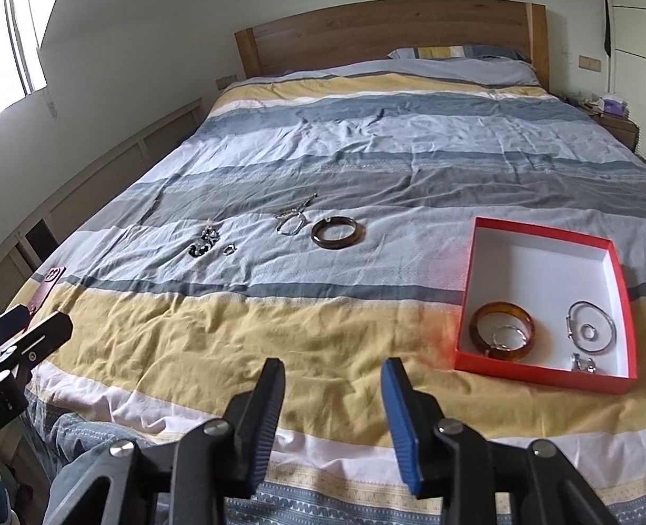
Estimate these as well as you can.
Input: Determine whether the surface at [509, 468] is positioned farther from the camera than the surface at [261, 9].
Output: No.
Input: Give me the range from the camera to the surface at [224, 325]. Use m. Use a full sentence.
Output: The depth of the surface at [224, 325] is 0.387 m.
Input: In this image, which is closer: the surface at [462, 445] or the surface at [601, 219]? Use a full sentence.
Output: Comparing the surface at [462, 445] and the surface at [601, 219], the smaller distance from the camera belongs to the surface at [462, 445].
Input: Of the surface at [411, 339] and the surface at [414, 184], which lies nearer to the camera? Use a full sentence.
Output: Looking at the surface at [411, 339] and the surface at [414, 184], the camera sits closer to the surface at [411, 339].
